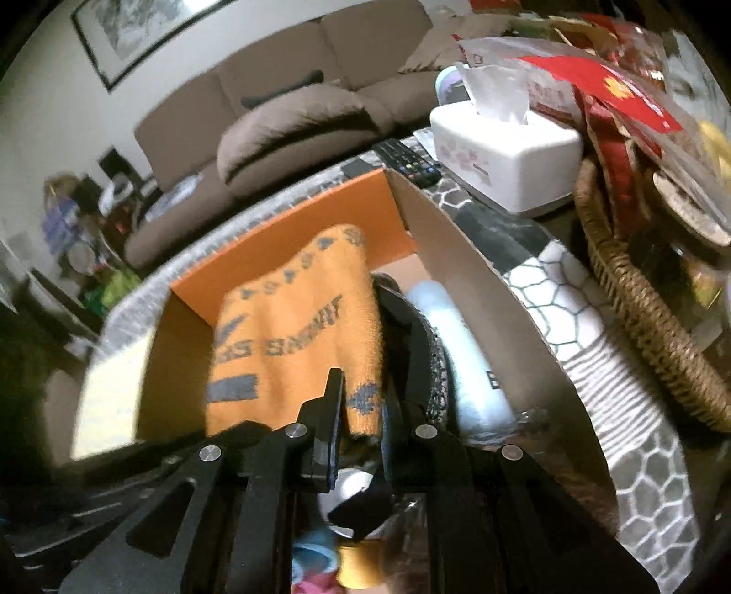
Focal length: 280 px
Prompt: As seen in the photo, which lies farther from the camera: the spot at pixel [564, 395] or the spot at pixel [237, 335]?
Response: the spot at pixel [237, 335]

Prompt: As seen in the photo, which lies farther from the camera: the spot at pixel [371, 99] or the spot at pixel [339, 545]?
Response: the spot at pixel [371, 99]

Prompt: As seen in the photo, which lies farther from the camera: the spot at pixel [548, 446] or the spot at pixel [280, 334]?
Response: the spot at pixel [280, 334]

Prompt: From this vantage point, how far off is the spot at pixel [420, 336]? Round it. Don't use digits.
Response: thirteen centimetres

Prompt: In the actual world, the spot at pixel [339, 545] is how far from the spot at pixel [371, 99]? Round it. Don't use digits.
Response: one hundred nine centimetres

